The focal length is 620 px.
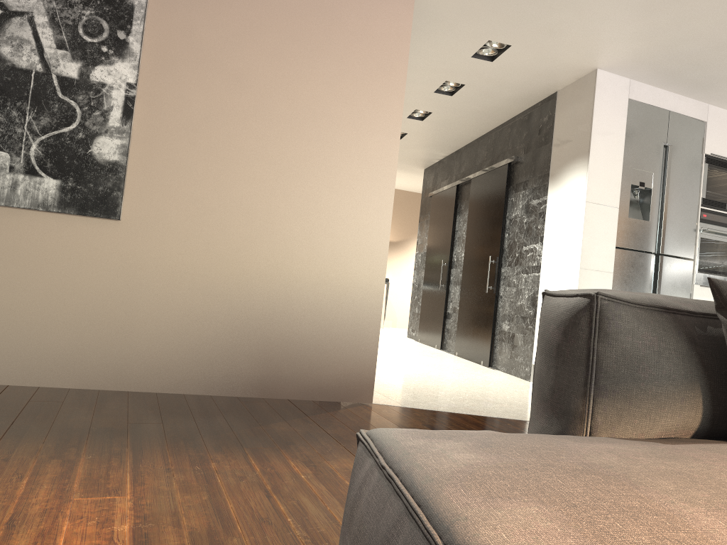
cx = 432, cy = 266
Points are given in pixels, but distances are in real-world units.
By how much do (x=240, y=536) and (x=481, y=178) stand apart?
5596mm

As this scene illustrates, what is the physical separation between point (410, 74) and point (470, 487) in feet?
16.3

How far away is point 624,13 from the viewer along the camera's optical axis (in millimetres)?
3867

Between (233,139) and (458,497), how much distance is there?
2958 mm

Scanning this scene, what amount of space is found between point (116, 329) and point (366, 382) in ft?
4.33

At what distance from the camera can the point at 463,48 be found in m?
4.67

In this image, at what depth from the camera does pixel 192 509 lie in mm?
1674

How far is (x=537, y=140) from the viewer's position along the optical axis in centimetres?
564

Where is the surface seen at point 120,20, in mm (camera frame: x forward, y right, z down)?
(3154, -1574, -1243)

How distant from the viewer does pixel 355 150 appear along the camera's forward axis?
11.5 ft

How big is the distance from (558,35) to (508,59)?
573 millimetres

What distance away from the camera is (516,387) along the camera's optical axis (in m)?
4.80

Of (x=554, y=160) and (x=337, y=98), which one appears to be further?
(x=554, y=160)

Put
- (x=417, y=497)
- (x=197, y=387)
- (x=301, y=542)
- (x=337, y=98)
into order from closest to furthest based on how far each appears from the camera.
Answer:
1. (x=417, y=497)
2. (x=301, y=542)
3. (x=197, y=387)
4. (x=337, y=98)

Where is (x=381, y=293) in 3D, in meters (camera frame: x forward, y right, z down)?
(3.55, -0.29, 0.15)

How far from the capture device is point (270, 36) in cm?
339

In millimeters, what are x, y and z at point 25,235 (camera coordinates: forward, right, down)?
(3045, -1980, -148)

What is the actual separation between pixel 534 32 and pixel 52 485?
149 inches

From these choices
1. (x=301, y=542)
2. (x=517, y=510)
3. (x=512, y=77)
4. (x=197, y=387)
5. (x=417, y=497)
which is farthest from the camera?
(x=512, y=77)

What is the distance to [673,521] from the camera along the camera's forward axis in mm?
701

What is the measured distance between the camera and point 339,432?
2737 millimetres

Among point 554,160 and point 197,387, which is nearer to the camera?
point 197,387

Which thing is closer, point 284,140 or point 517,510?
point 517,510
